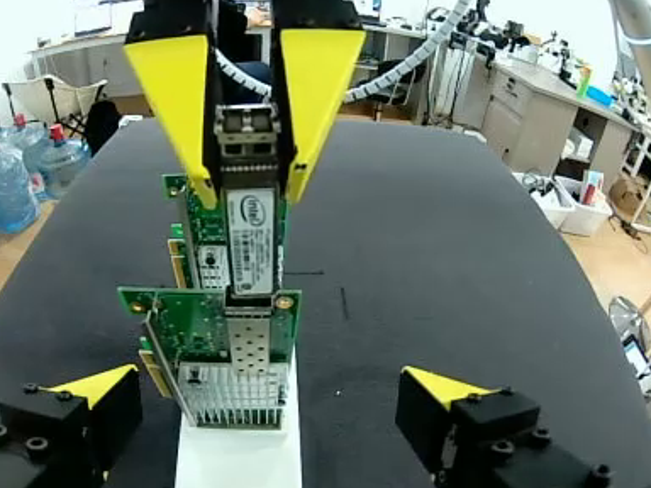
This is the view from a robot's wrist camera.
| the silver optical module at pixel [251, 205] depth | 100 millimeters |
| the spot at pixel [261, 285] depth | 116 millimeters |
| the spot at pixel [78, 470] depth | 53 millimeters |
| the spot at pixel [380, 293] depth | 327 millimeters |
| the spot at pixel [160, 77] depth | 93 millimeters |
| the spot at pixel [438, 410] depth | 81 millimeters |
